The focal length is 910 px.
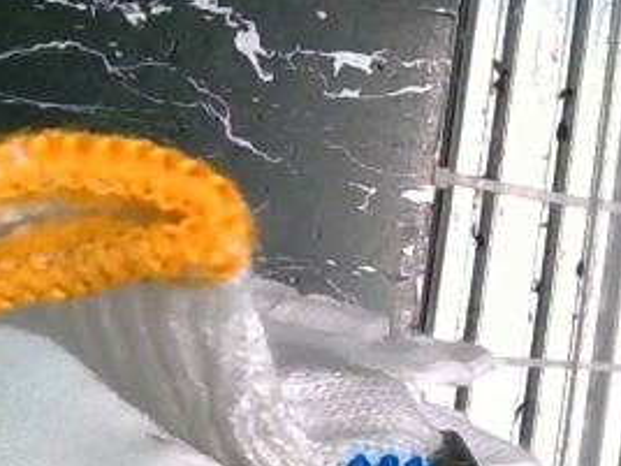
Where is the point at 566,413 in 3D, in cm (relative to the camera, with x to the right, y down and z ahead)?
(10.5, 7.4, 35.9)

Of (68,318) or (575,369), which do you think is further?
(575,369)

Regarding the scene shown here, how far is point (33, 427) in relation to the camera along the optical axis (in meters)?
0.321

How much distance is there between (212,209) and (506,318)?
11.72 inches

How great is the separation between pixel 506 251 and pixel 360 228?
0.061 m

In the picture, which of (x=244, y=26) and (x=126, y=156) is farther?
(x=244, y=26)

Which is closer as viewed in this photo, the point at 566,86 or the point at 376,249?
the point at 376,249

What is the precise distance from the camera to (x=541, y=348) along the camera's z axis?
0.361 m

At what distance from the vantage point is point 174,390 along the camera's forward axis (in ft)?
0.345

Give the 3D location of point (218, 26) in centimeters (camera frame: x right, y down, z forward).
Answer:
(-3.2, -7.4, 34.8)

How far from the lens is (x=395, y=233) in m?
0.353

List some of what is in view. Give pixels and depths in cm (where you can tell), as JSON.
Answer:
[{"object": "rail", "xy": [541, 235], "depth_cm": 36.6}, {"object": "glove", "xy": [137, 432]}]

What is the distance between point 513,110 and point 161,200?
0.309m

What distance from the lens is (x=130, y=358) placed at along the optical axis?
4.14 inches

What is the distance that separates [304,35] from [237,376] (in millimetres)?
266

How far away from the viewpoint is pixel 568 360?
14.23 inches

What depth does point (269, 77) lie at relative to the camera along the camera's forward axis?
350 millimetres

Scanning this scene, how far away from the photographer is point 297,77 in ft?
1.155
